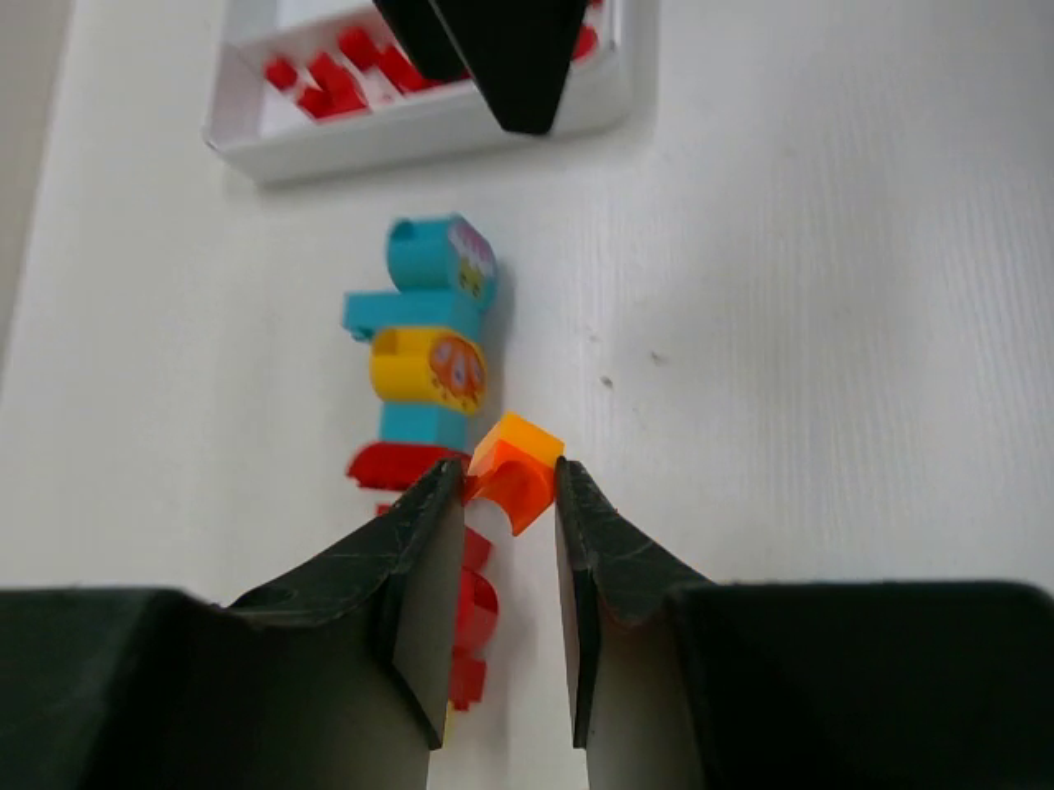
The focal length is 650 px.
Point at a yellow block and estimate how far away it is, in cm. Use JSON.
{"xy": [419, 362], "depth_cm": 29.6}
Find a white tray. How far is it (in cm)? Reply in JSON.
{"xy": [298, 28], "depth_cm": 40.3}
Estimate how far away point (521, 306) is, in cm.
35.1
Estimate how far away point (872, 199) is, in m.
0.297
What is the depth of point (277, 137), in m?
0.379
